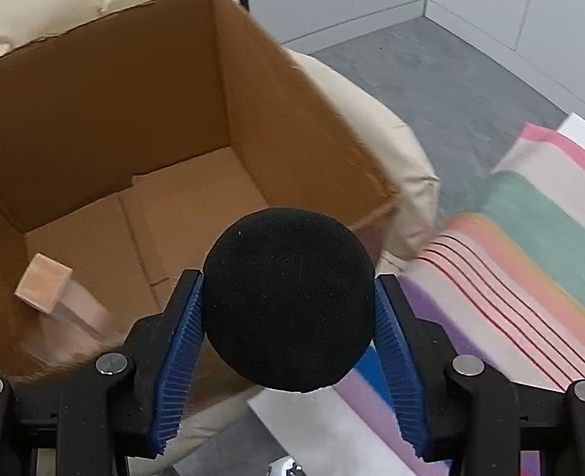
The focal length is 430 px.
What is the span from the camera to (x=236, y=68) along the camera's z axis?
1.201 feet

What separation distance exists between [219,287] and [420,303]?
0.892ft

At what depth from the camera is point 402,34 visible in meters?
1.370

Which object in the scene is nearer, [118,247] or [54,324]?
[54,324]

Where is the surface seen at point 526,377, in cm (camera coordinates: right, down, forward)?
(19.7, 12.6, 31.1)

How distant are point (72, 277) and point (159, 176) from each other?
0.154 meters

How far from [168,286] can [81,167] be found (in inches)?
6.27

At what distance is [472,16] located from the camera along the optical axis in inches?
49.22

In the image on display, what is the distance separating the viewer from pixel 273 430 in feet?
1.003

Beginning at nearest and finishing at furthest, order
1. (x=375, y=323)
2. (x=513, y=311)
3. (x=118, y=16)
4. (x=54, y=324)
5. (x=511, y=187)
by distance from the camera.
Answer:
1. (x=375, y=323)
2. (x=118, y=16)
3. (x=513, y=311)
4. (x=54, y=324)
5. (x=511, y=187)

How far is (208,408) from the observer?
1.202 feet

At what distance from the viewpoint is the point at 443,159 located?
105.6cm

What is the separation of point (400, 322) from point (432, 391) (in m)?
0.024

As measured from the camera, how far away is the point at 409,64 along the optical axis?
1273mm

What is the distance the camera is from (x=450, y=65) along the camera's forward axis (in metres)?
1.266

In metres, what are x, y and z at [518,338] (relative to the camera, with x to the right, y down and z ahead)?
(0.197, 0.094, 0.330)

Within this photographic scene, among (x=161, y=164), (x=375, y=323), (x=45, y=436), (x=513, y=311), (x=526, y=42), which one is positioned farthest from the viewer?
(x=526, y=42)

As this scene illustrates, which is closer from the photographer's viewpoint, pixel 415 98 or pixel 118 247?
pixel 118 247

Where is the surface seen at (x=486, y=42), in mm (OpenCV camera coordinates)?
(690, -661, 1266)

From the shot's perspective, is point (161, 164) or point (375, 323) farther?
point (161, 164)

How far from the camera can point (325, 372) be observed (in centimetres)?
11.6

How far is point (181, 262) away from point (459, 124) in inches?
38.40

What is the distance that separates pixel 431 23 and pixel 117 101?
142.8 centimetres
